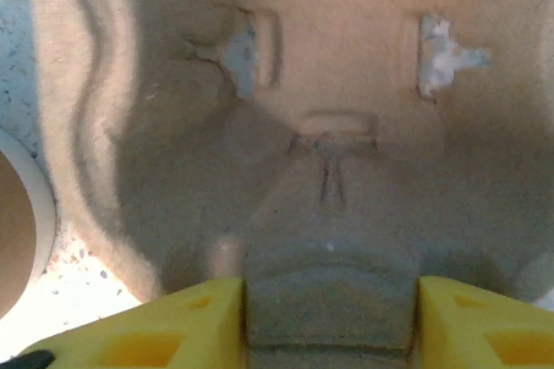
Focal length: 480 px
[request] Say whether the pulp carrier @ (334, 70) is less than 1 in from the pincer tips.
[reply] Nope
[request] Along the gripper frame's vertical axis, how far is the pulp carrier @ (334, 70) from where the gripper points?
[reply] Up: 1.2 in
